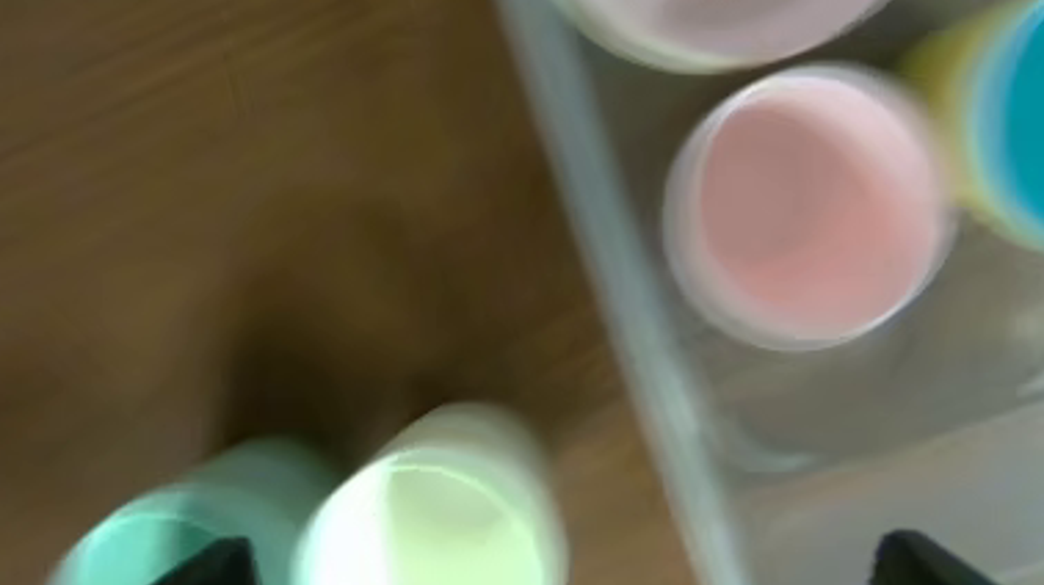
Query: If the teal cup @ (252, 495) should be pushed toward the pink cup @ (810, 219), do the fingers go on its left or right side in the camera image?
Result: left
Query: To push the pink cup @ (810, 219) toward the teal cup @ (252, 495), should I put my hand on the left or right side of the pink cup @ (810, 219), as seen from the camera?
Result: right
